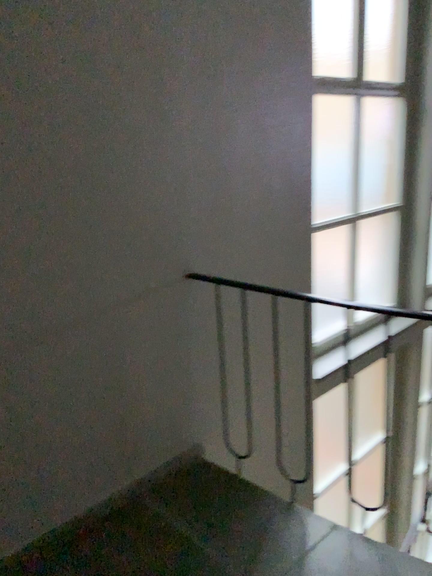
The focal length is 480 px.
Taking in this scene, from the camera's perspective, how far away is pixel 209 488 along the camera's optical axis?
2.08m

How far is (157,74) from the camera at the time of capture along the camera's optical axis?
183 centimetres

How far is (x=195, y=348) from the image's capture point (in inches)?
86.8

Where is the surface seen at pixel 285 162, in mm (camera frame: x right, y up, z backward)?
(359, 607, -2430)

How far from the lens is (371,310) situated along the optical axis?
2.44 meters

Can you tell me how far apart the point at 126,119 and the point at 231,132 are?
56 cm

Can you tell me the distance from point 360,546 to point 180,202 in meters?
1.49

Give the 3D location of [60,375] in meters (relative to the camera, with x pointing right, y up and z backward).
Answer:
(-0.56, -0.34, -1.75)

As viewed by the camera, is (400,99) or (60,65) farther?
(400,99)

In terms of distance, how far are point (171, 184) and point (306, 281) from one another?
1.09 m

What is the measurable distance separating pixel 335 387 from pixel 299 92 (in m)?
1.97

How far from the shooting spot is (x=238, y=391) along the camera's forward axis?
2.44 meters

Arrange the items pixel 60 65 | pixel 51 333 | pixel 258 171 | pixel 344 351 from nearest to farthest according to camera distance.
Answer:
pixel 60 65 < pixel 51 333 < pixel 258 171 < pixel 344 351

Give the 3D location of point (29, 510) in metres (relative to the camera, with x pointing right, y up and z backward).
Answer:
(-0.68, -0.83, -1.75)

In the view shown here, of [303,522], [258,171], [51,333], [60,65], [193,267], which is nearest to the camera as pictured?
[60,65]

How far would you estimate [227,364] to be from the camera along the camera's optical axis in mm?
2355

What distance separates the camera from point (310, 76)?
246cm

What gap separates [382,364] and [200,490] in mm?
2701

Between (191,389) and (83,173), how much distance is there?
1094mm

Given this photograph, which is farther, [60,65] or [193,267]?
[193,267]

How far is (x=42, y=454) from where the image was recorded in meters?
1.76

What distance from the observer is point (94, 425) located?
6.20ft

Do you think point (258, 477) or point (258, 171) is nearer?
point (258, 171)
